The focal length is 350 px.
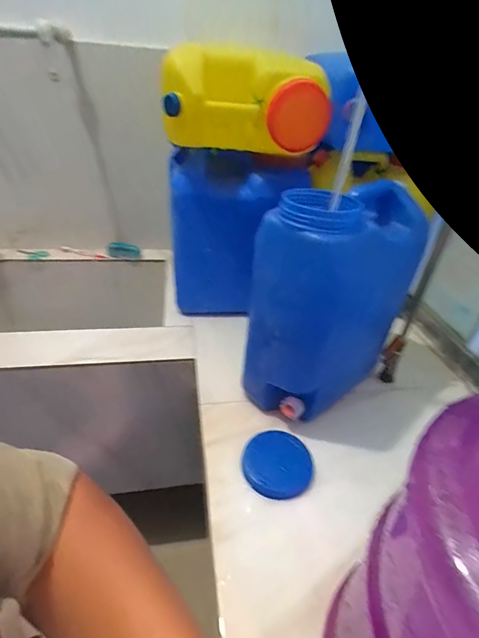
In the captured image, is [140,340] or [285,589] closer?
[285,589]

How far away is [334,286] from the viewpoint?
0.569 m

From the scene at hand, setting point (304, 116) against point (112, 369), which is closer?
point (304, 116)

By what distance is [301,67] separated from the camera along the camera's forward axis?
0.724 m

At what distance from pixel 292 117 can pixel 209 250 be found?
34.3 cm

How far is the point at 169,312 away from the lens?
0.951 metres

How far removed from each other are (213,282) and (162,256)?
1.353ft

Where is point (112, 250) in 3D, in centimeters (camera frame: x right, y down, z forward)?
(-44.9, -24.3, 125.4)

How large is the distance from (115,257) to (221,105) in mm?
703

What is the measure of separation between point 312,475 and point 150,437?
20.04 inches

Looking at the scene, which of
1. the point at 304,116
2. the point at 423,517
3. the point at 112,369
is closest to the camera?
the point at 423,517

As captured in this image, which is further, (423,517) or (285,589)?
(285,589)

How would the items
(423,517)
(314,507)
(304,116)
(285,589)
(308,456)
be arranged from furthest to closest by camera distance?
(304,116), (308,456), (314,507), (285,589), (423,517)

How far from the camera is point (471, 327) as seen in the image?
79.8cm

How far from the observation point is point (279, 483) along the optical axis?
578mm

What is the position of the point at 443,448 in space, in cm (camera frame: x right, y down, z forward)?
(13.5, 8.6, 23.4)

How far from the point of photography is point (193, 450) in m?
1.029

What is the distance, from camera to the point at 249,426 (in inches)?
26.32

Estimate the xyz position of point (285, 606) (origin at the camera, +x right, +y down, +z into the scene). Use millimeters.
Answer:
(59, 368, 452)

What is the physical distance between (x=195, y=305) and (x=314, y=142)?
477mm

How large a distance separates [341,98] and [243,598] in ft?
2.774

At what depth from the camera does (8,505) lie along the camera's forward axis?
0.227 meters

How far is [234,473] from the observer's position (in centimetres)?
58.7
